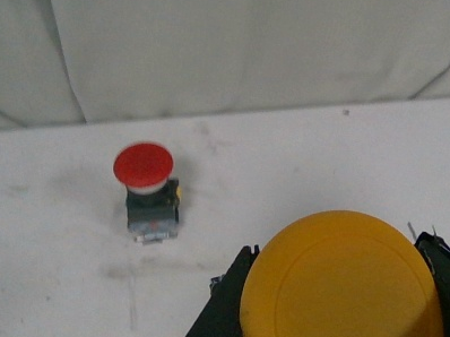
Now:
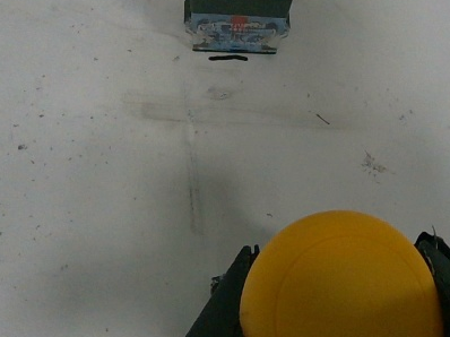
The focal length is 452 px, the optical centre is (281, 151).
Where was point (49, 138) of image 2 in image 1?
[62, 292]
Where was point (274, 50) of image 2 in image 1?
[175, 235]
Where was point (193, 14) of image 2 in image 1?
[131, 224]
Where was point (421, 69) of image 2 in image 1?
[255, 233]
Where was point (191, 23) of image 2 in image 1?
[131, 228]
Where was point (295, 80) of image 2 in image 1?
[187, 248]
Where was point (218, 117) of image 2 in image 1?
[146, 271]
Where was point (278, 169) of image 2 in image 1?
[177, 293]
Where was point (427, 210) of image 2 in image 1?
hidden
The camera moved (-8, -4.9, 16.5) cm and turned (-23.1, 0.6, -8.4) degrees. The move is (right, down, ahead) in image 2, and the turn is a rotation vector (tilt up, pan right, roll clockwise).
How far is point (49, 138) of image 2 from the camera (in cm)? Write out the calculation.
Match in image 1: (62, 292)
Lens distortion: small
With the camera's turn undone = (62, 292) rotated by (23.1, -0.6, 8.4) degrees = (58, 73)
Shift in y = 73 − 138 = -65 px
Pixels from centre = 73 − 151 = -78 px
Depth = (focal length × move down − pixels from centre × move ahead) ÷ shift = (452 × (-4.9) − (-78) × 16.5) ÷ (-65) = (-2214.8 − (-1287)) ÷ (-65) = -927.8 ÷ (-65) = 14.3 cm
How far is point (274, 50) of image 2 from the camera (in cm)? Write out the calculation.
Match in image 1: (175, 235)
Lens distortion: small
With the camera's turn undone = (175, 235) rotated by (23.1, -0.6, 8.4) degrees = (171, 34)
Shift in x = 171 − 274 = -103 px
Pixels from centre = 171 − 281 = -110 px
Depth = (focal length × move right − pixels from centre × move ahead) ÷ shift = (452 × (-8) − (-110) × 16.5) ÷ (-103) = (-3616 − (-1815)) ÷ (-103) = -1801 ÷ (-103) = 17.5 cm
